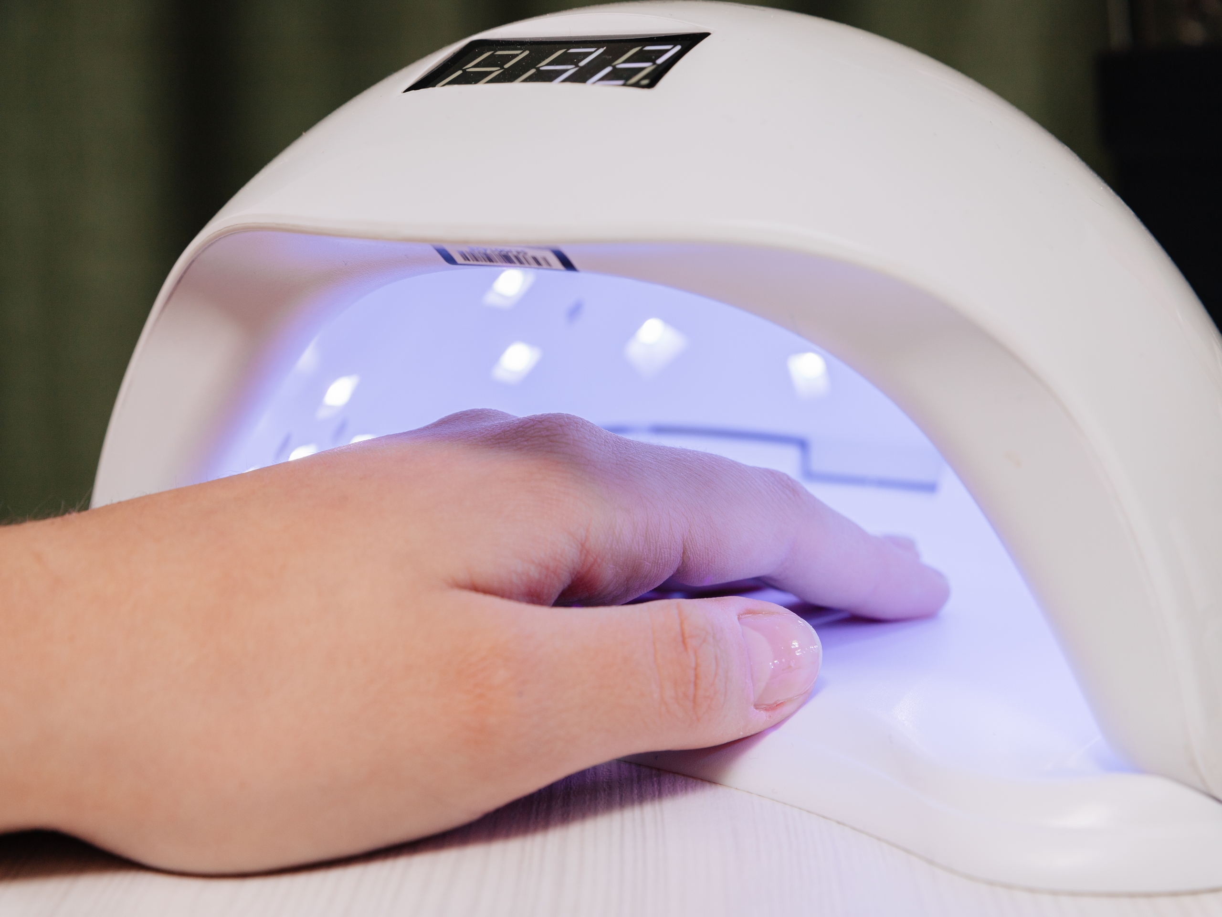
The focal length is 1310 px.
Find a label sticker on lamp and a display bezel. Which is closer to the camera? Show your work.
Label sticker on lamp: pixel (506, 257), depth ≈ 19.9 cm
Display bezel: pixel (511, 44), depth ≈ 24.2 cm
Comparison: 19.9 < 24.2
Closer to the camera: label sticker on lamp
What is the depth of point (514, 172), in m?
0.194
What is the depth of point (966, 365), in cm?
18.9
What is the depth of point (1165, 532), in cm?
19.2
